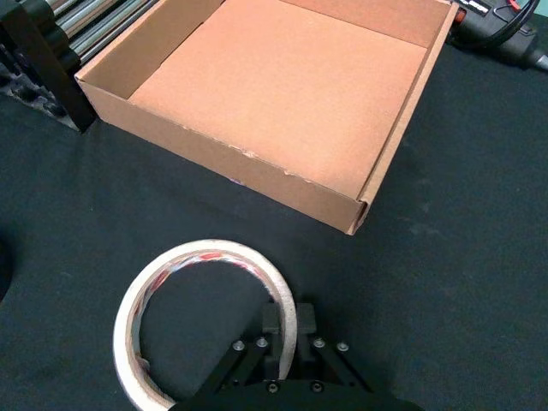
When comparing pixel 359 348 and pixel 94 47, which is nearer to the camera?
pixel 359 348

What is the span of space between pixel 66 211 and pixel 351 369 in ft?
0.622

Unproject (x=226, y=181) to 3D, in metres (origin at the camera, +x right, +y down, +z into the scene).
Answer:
(-0.033, -0.019, 0.221)

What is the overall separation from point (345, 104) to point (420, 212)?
0.325ft

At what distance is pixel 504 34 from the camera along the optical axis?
0.261 meters

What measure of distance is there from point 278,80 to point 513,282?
0.209 m

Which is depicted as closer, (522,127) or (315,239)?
(315,239)

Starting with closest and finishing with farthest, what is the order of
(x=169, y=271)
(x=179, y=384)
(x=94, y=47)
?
1. (x=179, y=384)
2. (x=169, y=271)
3. (x=94, y=47)

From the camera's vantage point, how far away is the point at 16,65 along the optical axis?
0.749 ft

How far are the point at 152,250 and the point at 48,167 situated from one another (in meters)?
0.101

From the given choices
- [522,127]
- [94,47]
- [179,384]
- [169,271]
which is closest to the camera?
[179,384]

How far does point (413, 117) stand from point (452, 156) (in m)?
0.041

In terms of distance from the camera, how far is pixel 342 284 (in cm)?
19.0

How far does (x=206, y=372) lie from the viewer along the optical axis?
0.554ft

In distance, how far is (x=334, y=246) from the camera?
0.201 metres

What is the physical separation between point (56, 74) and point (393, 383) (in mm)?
259

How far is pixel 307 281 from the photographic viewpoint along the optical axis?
191 mm

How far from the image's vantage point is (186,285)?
0.189 metres

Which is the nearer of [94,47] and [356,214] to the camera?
[356,214]

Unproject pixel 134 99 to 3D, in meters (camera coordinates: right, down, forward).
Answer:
(-0.108, -0.084, 0.255)

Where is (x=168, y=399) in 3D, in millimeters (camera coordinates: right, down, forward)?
(-52, 91, 162)

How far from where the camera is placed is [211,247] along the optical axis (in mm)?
192

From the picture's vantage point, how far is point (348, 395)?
11.4cm
